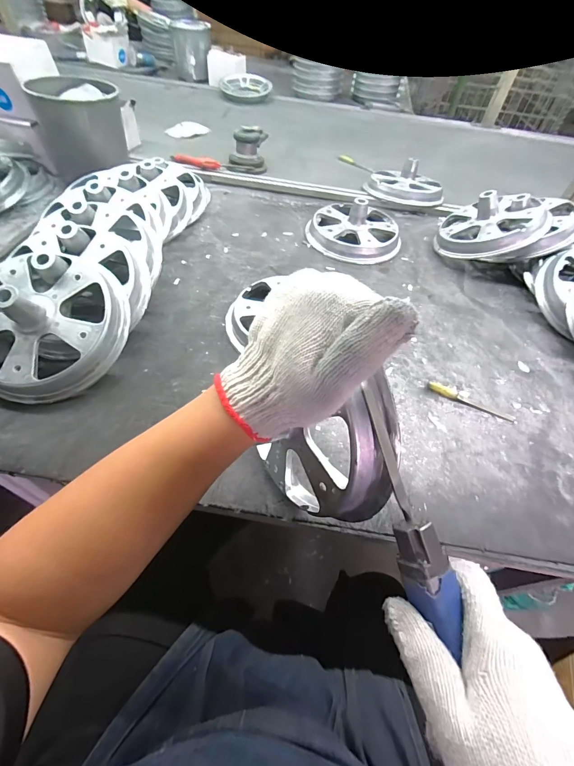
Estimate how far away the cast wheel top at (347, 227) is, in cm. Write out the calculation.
Edges: (304, 232), (399, 232)
Actual size ≈ 20.6 cm
Size in the image = 399 − 304 = 95 px
Focal length ≈ 330 px
Distance from the camera = focal length × actual size / size in the image = 330 × 20.6 / 95 = 71.6 cm
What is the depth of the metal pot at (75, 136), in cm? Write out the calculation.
Edges: (63, 75), (98, 171)
Actual size ≈ 23.0 cm
Size in the image = √((98 − 63)² + (171 − 75)²) = 102 px
Distance from the camera = focal length × actual size / size in the image = 330 × 23.0 / 102 = 74.4 cm
